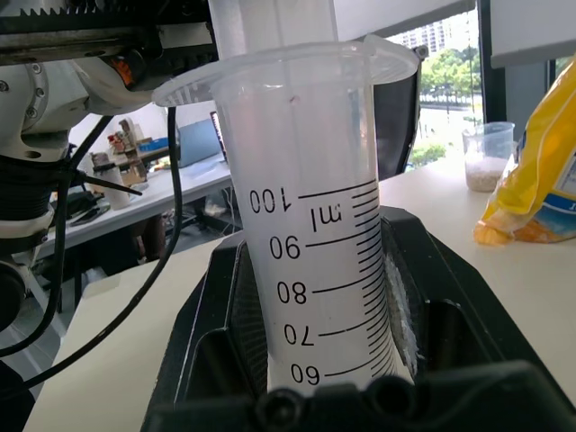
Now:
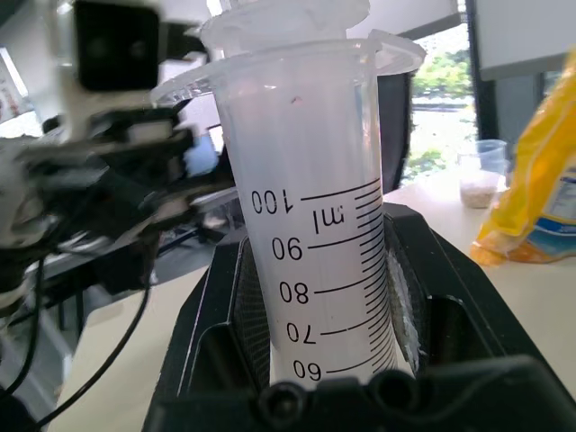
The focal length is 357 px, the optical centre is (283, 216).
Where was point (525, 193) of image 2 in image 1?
[535, 168]
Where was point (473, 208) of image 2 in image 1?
[479, 191]
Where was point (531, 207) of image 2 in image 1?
[541, 183]
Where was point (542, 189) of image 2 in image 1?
[553, 165]
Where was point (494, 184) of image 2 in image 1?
[501, 167]
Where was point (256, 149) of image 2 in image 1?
moved
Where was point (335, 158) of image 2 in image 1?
moved
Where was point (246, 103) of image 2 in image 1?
moved
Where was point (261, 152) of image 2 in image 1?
moved
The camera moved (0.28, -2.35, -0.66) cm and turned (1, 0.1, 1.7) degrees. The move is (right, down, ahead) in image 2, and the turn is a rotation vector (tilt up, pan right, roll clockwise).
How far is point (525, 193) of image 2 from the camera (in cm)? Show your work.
In image 1: (535, 168)
Lens distortion: small
With the camera's turn undone = (535, 168) rotated by (-1, -0.1, -1.7) degrees = (532, 167)
Disparity in y = 167 - 193 = -26 px
Pixels from centre = 167 - 216 = -49 px
Depth = (focal length · move down - pixels from centre · move ahead) / disparity = (357 · (-2.35) - (-49) · (-0.66)) / (-26) = (-838.95 - 32.34) / (-26) = -871.29 / (-26) = 33.5 cm
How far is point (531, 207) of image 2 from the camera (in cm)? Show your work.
In image 1: (541, 183)
Lens distortion: small
With the camera's turn undone = (541, 183) rotated by (-1, -0.1, -1.7) degrees = (539, 182)
Disparity in y = 182 - 207 = -25 px
Pixels from centre = 182 - 216 = -34 px
Depth = (focal length · move down - pixels from centre · move ahead) / disparity = (357 · (-2.35) - (-34) · (-0.66)) / (-25) = (-838.95 - 22.44) / (-25) = -861.39 / (-25) = 34.5 cm
